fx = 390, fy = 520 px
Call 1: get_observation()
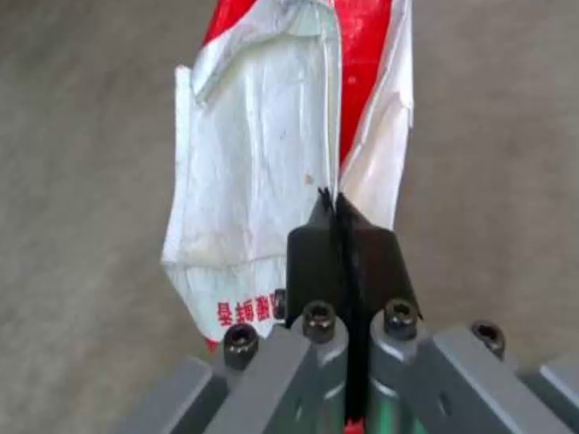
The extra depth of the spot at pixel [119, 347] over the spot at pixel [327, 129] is 9.6 cm.
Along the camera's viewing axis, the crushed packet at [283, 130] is 16.1 cm out.
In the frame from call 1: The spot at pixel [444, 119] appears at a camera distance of 27.2 cm.
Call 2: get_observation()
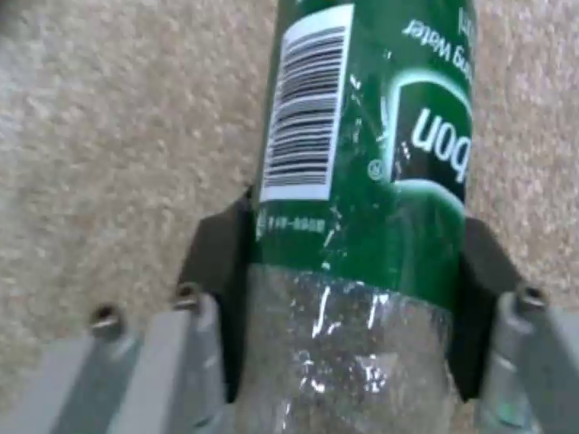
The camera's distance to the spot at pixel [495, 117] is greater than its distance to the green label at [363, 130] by 5.4 cm.
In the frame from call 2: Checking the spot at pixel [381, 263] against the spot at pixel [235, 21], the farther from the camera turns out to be the spot at pixel [235, 21].
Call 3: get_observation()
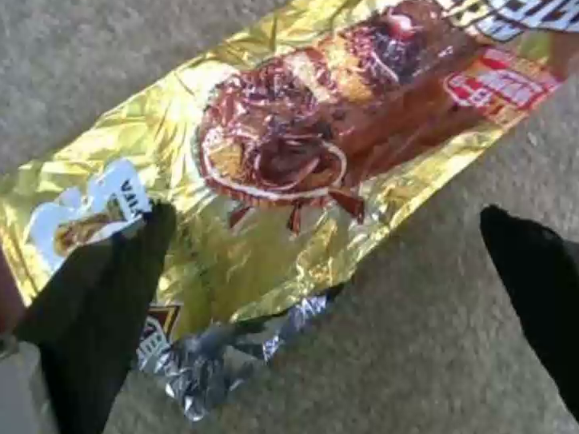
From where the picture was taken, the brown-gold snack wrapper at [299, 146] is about 12.3 cm away.
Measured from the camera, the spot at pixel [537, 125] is 13.8 cm away.
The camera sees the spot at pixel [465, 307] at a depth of 12.6 cm.
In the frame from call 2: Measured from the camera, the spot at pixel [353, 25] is 9.6 cm away.
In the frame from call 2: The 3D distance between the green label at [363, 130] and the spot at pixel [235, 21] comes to 7.6 cm.
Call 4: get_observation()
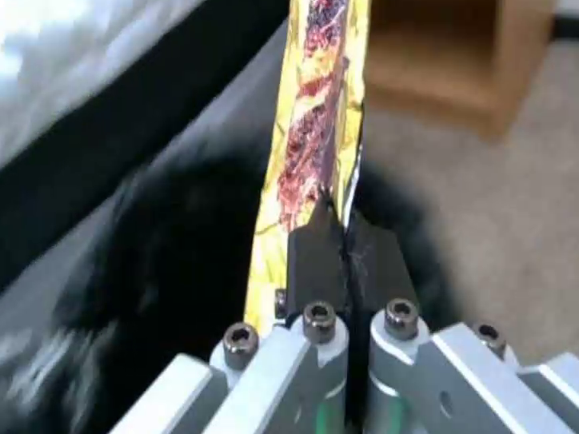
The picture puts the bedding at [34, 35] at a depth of 50.8 cm.
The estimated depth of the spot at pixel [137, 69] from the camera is 64.4 cm.
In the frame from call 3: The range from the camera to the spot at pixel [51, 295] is 8.3 cm.
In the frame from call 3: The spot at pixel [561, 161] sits 13.6 cm from the camera.
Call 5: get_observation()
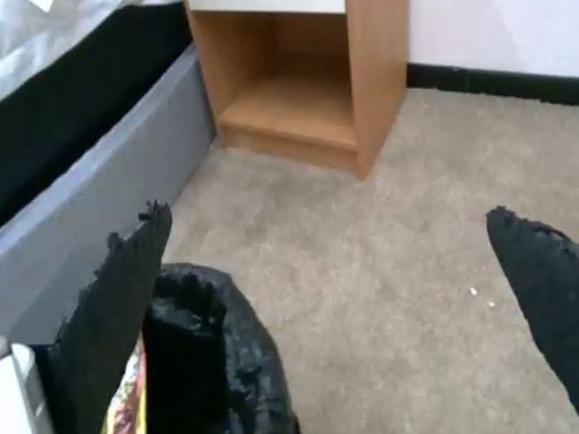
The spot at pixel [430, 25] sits 93.9 cm from the camera.
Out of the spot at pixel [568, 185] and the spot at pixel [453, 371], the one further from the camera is the spot at pixel [568, 185].
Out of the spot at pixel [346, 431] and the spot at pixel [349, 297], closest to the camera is the spot at pixel [346, 431].
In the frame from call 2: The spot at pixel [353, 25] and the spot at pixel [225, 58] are 6.2 cm apart.
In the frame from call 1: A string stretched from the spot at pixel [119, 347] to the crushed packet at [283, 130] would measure 16.3 cm.
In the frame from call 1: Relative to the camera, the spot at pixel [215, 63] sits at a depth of 16.7 cm.
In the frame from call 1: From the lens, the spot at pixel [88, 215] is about 27.1 cm away.
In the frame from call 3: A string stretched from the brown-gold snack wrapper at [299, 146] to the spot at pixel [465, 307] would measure 6.7 cm.
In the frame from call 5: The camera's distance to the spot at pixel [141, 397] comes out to 33.2 cm.
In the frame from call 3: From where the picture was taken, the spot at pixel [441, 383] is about 12.2 cm away.
